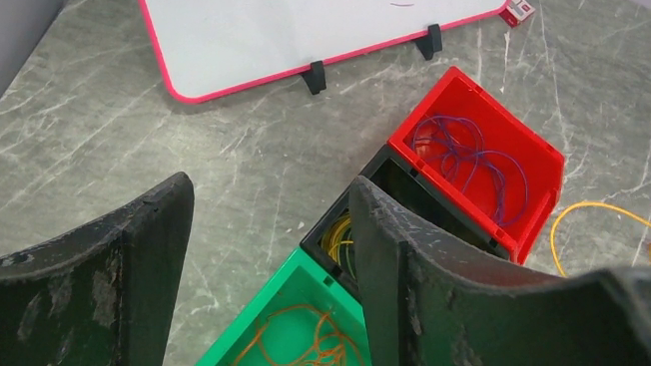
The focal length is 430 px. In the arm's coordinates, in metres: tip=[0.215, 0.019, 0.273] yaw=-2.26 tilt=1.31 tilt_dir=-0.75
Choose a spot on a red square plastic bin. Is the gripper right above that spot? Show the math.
Red square plastic bin: at (458, 101)
Going straight down, the gripper lands at: (219, 263)
Offset right in the image ≈ 0.229 m
Offset up in the image ≈ 0.160 m
Image right, in the arm's axes = (cos(yaw), sin(yaw)) = (cos(-2.26), sin(-2.26)) = (-0.636, -0.772)
Image up, in the arm's axes = (-sin(yaw), cos(yaw)) = (0.772, -0.636)
Move = offset right * image right + offset up * image up = 0.229 * (-0.636, -0.772) + 0.160 * (0.772, -0.636) = (-0.022, -0.279) m
Goal = tip + move = (0.215, 0.019) + (-0.022, -0.279) = (0.193, -0.260) m
Length of the move = sqrt((-0.022)^2 + (-0.279)^2) = 0.280 m
Lined up (within 0.02 m)? 0.280 >= 0.02, so no
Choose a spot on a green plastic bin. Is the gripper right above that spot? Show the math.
Green plastic bin: at (300, 285)
Going straight down, the gripper lands at: (219, 263)
Offset right in the image ≈ 0.067 m
Offset up in the image ≈ -0.020 m
Image right, in the arm's axes = (cos(yaw), sin(yaw)) = (cos(-2.26), sin(-2.26)) = (-0.636, -0.772)
Image up, in the arm's axes = (-sin(yaw), cos(yaw)) = (0.772, -0.636)
Move = offset right * image right + offset up * image up = 0.067 * (-0.636, -0.772) + (-0.020) * (0.772, -0.636) = (-0.058, -0.039) m
Goal = tip + move = (0.215, 0.019) + (-0.058, -0.039) = (0.157, -0.020) m
Length of the move = sqrt((-0.058)^2 + (-0.039)^2) = 0.070 m
Lined up (within 0.02 m)? 0.070 >= 0.02, so no
